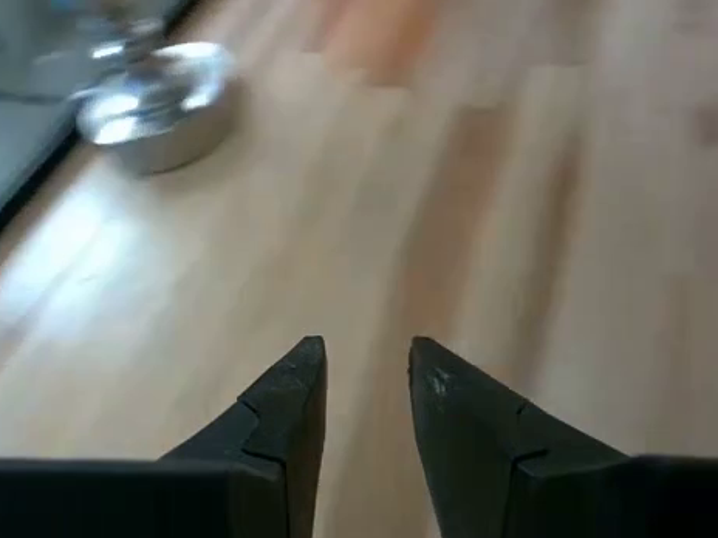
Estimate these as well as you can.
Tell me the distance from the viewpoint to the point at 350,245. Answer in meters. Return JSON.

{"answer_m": 0.312}

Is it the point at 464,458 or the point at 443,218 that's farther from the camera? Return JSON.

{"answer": "point at 443,218"}

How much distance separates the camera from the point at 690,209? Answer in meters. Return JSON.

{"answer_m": 0.280}

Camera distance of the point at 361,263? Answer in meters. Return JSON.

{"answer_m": 0.302}

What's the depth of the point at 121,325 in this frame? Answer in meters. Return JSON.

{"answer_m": 0.310}

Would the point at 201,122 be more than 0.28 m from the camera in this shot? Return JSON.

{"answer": true}

